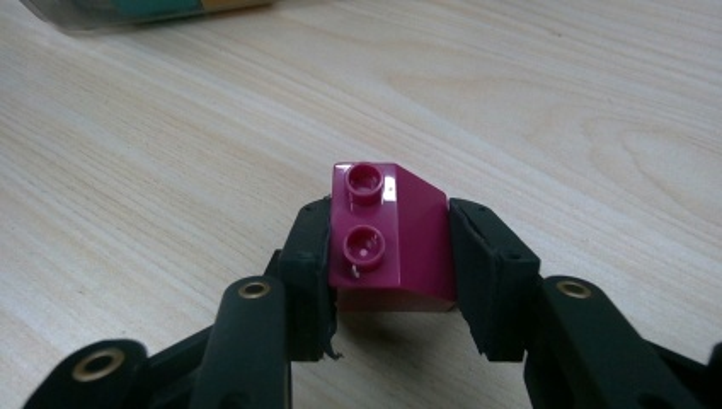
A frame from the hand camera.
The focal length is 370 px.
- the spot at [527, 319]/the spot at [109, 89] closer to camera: the spot at [527, 319]
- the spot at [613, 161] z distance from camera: 12.8 cm
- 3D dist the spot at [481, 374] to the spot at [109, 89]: 16.8 cm
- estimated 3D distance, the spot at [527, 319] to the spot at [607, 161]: 8.6 cm
